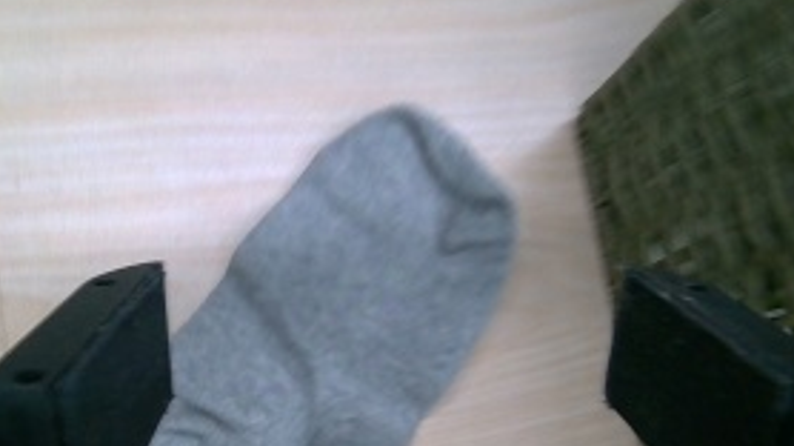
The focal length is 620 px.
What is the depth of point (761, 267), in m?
0.150
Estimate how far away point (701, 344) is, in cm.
8.2
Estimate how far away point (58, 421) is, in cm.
7.0
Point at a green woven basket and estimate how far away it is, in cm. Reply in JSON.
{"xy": [766, 124], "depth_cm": 14.2}
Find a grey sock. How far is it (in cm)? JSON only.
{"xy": [324, 341], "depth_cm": 19.8}
